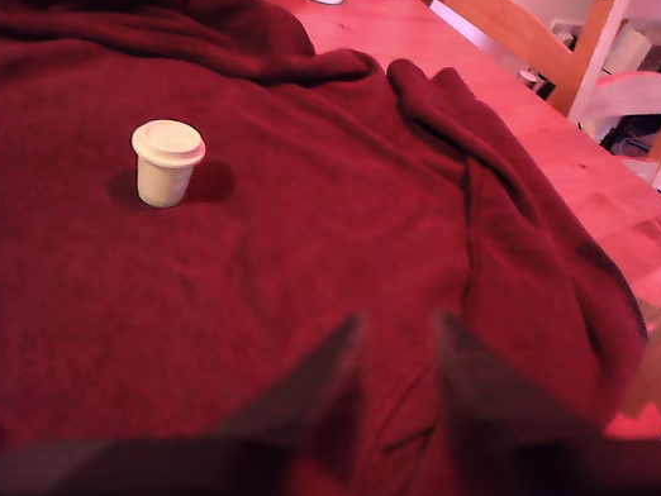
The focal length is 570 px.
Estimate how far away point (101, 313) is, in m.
0.258
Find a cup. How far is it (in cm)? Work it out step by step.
Location: (167, 146)
Edge pixels: (165, 120), (175, 204)
Apparent size = √((175 - 165)² + (204 - 120)²) = 85 px
Physical size ≈ 4.7 cm
Depth = focal length · physical size / apparent size = 570 · 4.7 / 85 = 31.5 cm
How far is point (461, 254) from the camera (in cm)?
37.9
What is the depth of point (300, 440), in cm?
7.6
